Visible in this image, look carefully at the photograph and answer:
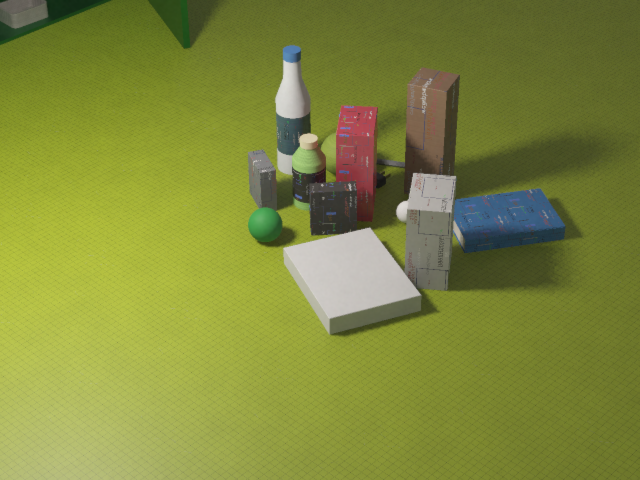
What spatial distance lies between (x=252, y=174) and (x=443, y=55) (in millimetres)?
648

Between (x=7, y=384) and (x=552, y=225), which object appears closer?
(x=7, y=384)

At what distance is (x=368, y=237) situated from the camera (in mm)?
2097

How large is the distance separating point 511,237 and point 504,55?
2.220 ft

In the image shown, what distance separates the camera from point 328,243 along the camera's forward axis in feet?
6.838

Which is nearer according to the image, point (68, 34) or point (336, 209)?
point (336, 209)

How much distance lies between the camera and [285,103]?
2.231 meters

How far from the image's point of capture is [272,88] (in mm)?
2569

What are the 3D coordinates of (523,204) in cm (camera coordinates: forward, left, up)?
(218.1, -34.0, 5.9)

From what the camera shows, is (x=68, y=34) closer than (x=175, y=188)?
No

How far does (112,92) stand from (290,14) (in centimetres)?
48.6

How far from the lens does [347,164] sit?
2127 millimetres

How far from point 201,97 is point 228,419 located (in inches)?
36.03

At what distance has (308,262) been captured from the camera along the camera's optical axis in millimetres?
2043

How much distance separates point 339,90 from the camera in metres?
2.560

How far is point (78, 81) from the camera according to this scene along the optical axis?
2598 mm

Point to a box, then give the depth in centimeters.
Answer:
(262, 180), 217.2 centimeters

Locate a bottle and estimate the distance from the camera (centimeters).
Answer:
(307, 169), 216.9 centimeters

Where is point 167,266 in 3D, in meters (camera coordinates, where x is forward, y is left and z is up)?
(2.090, 0.244, -0.042)
